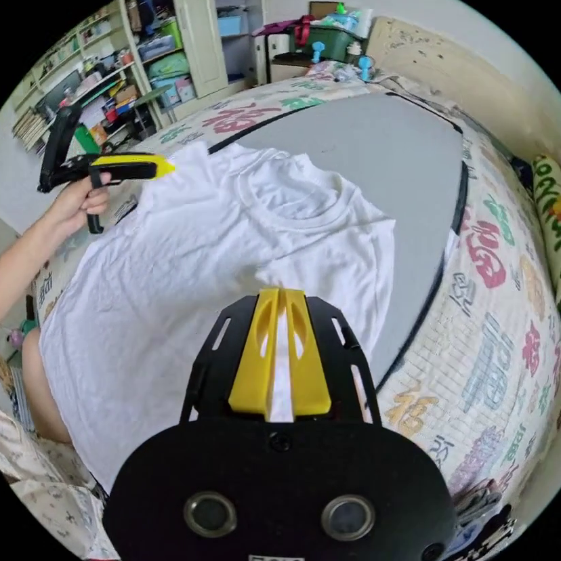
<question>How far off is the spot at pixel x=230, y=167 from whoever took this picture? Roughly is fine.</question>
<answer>approximately 15 inches</answer>
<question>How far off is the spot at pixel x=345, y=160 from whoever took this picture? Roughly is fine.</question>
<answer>approximately 16 inches</answer>
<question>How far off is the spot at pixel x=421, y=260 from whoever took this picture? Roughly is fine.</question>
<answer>approximately 12 inches</answer>
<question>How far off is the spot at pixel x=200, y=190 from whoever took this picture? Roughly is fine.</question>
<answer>approximately 15 inches</answer>
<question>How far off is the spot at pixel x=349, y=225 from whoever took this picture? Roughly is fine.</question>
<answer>approximately 13 inches</answer>
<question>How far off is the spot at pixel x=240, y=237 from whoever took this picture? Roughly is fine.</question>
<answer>approximately 13 inches</answer>
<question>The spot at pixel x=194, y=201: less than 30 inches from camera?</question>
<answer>yes</answer>
